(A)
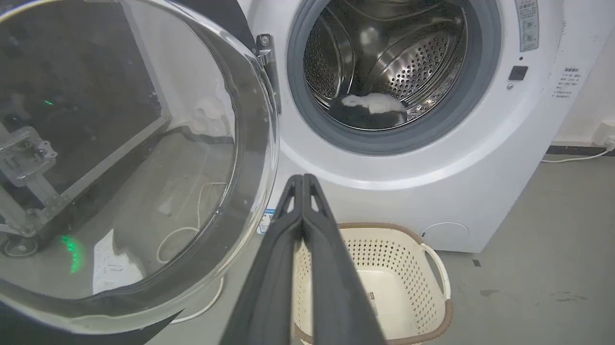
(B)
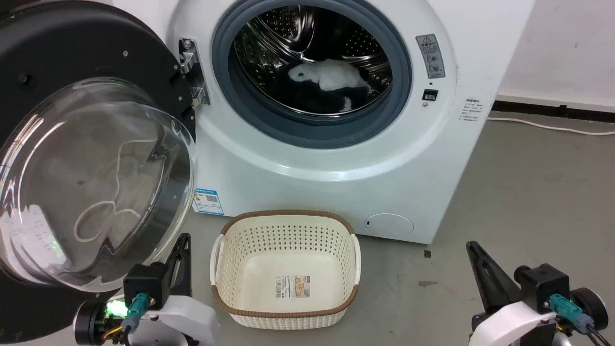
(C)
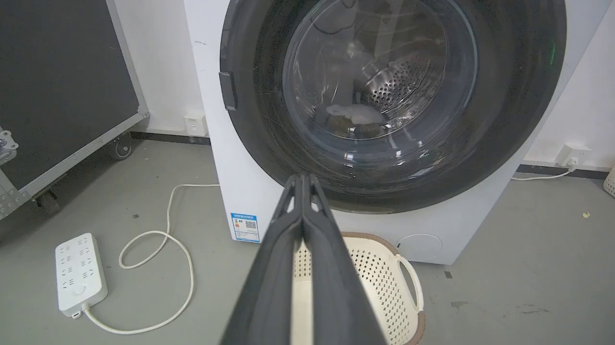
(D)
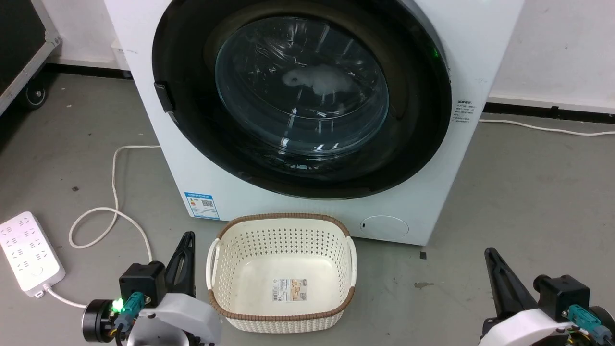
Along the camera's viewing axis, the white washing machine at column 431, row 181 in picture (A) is 48.4cm out.
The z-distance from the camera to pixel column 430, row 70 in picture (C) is 38.6cm.
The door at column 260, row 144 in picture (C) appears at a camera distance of 43.9cm.
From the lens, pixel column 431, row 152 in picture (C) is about 41.3cm away.
